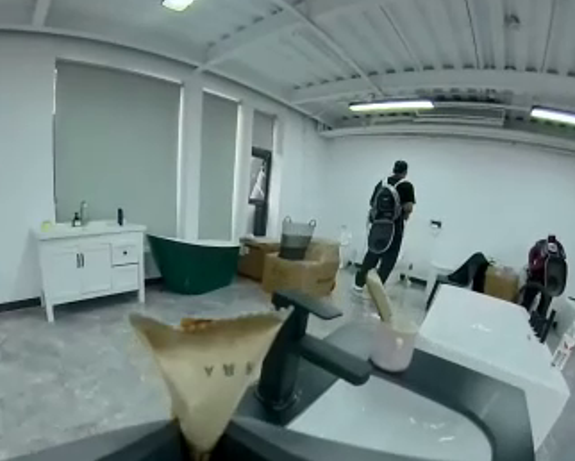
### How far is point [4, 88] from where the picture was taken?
around 58.1 inches

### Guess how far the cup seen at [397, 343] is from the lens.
around 20.3 inches

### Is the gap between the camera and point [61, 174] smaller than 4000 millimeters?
yes

